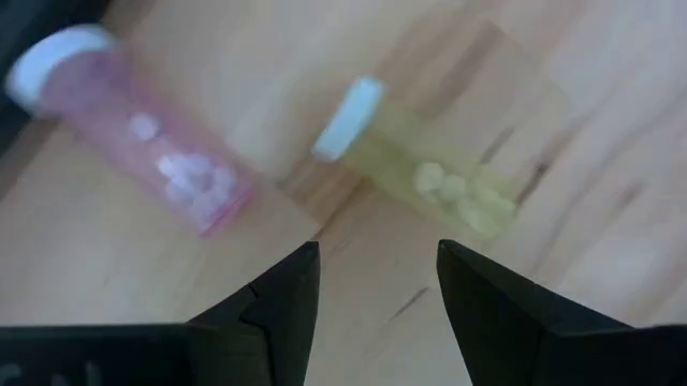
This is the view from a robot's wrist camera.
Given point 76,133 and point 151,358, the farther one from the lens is point 76,133.
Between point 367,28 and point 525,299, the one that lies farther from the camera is point 367,28.
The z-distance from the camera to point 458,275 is 9.0 cm.
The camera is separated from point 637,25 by 12.1 cm.
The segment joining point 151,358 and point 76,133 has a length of 10.6 cm.
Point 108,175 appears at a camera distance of 11.4 cm.
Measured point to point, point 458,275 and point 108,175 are 11.3 cm apart.
